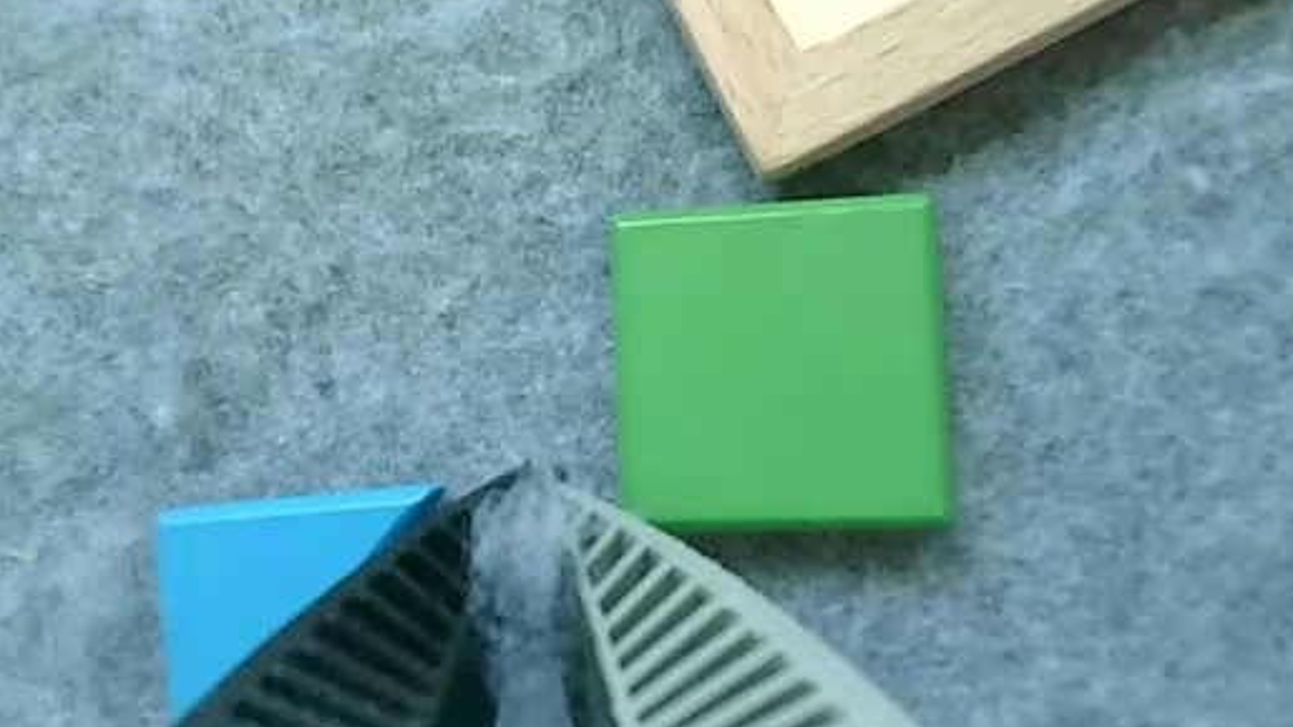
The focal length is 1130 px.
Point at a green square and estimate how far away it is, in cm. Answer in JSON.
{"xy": [783, 391], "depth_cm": 12.0}
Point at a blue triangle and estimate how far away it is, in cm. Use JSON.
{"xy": [245, 567], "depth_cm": 12.9}
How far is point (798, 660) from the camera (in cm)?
9.2
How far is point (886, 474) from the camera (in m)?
0.12
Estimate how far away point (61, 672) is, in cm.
14.3
